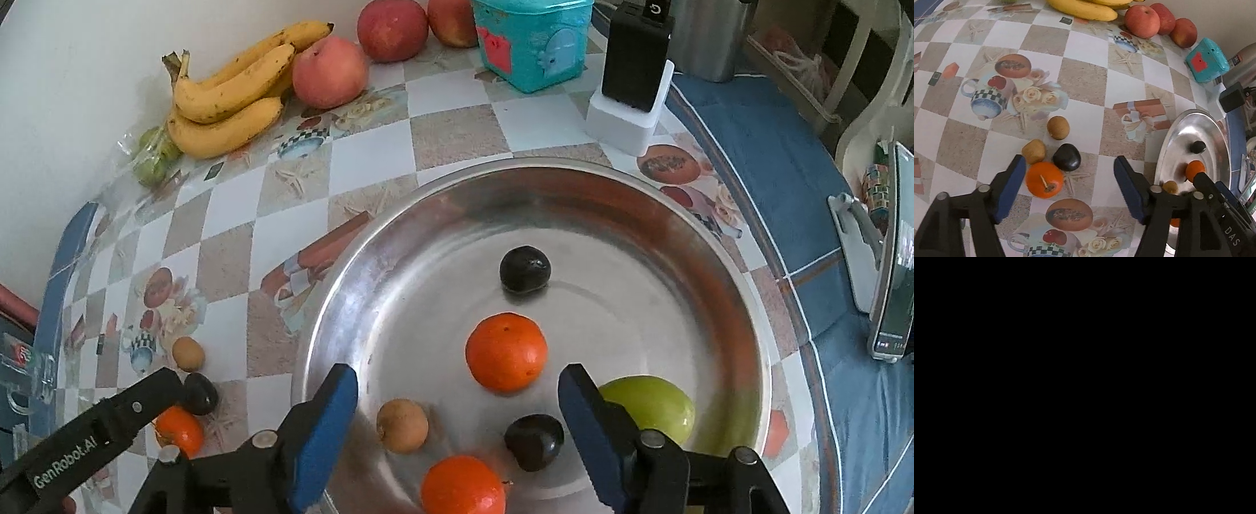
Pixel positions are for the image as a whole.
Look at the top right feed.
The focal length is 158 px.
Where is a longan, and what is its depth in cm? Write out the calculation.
Pixel: (1034, 151)
Edge pixels: (1028, 142), (1040, 162)
Size in the image = √((1040 − 1028)² + (162 − 142)²) = 23 px
Real size ≈ 2.2 cm
Distance from the camera = focal length × real size ÷ size in the image = 158 × 2.2 ÷ 23 = 15.1 cm
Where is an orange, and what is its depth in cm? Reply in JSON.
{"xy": [1043, 179], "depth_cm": 12.5}
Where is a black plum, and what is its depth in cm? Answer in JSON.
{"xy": [1066, 157], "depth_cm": 15.1}
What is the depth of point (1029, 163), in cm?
14.8
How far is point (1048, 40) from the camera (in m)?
0.221
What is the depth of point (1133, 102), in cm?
20.8
